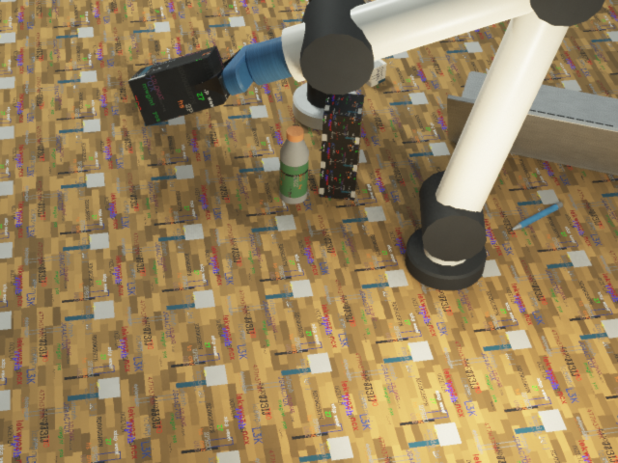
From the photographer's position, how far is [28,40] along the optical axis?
2.37 meters

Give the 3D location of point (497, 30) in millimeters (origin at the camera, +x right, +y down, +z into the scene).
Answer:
(413, -440, 2460)

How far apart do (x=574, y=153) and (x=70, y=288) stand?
0.94m

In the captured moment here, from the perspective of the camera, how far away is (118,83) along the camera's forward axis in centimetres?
227.2

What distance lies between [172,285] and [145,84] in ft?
1.22

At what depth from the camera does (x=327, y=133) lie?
1.94m

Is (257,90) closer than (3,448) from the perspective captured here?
No

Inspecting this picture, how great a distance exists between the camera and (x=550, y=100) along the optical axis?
2257mm

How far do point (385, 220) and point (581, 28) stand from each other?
0.79 meters

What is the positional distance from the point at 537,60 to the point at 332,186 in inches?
21.18

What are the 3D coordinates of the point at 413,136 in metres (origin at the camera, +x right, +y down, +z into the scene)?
(0.203, -0.184, 2.178)

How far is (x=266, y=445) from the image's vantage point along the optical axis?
1640 mm

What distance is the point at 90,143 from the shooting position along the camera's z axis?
213.1 cm

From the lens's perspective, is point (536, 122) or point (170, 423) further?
point (536, 122)

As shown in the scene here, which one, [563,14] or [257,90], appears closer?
[563,14]

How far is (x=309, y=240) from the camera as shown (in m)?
1.96

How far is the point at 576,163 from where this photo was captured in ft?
6.93

